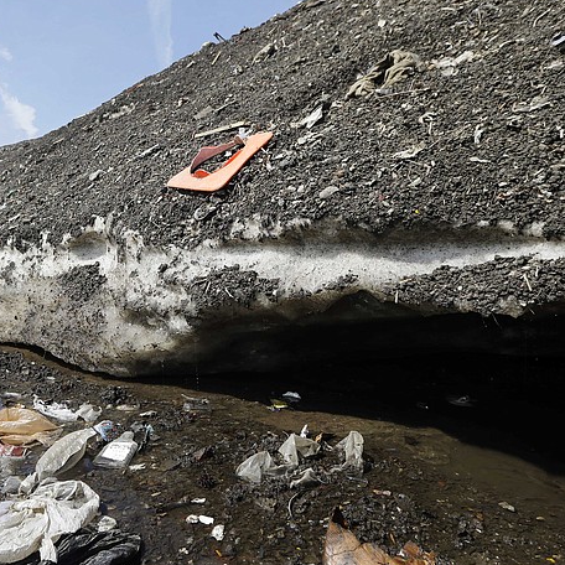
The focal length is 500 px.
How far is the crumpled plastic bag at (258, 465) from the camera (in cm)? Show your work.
Endpoints: (236, 476), (280, 461)
Actual size ≈ 24.1 cm
Size in pixels = sqrt((280 - 236)^2 + (476 - 461)^2) = 46 px
Depth = focal length * actual size / size in pixels = 500 * 24.1 / 46 = 262.0 cm
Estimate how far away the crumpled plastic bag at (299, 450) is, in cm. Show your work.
Endpoints: (278, 449), (319, 449)
Actual size ≈ 22.8 cm
Size in pixels = 319 - 278 = 41 px
Depth = focal length * actual size / size in pixels = 500 * 22.8 / 41 = 278.0 cm
